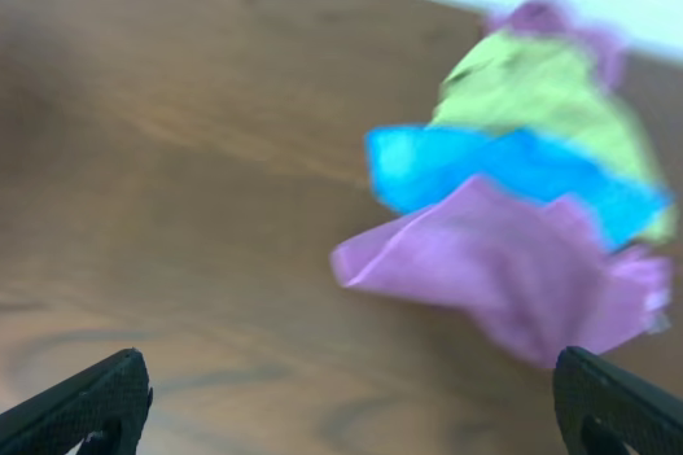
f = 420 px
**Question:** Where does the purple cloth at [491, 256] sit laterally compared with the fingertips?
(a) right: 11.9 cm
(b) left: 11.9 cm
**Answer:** (a) right: 11.9 cm

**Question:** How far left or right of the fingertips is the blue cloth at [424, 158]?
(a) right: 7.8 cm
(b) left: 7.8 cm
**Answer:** (a) right: 7.8 cm

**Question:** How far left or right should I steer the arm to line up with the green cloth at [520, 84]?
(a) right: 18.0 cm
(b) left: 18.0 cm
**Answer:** (a) right: 18.0 cm

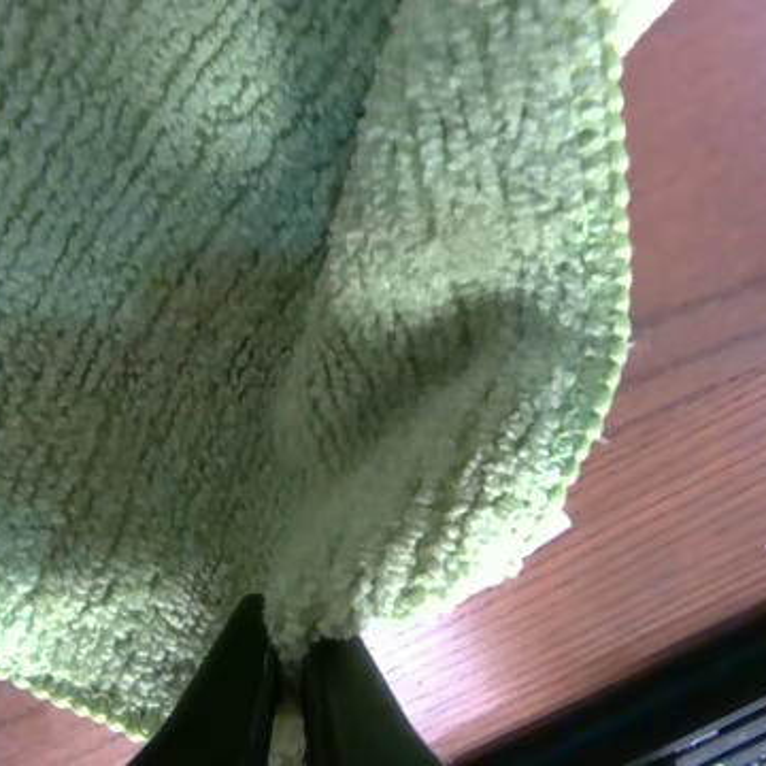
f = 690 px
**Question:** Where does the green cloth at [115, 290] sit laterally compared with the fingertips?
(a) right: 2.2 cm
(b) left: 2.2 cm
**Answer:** (b) left: 2.2 cm

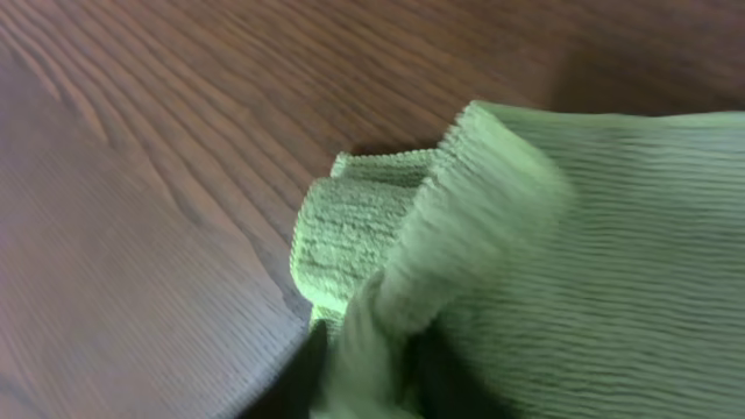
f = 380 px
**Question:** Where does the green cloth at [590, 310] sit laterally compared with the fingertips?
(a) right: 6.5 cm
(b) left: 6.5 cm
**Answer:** (a) right: 6.5 cm

